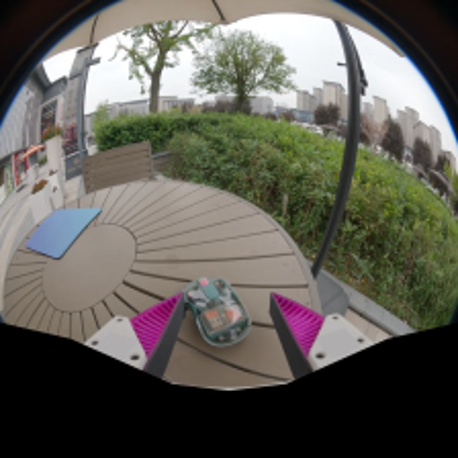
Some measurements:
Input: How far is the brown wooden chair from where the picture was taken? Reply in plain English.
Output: Roughly 0.851 meters from the viewpoint.
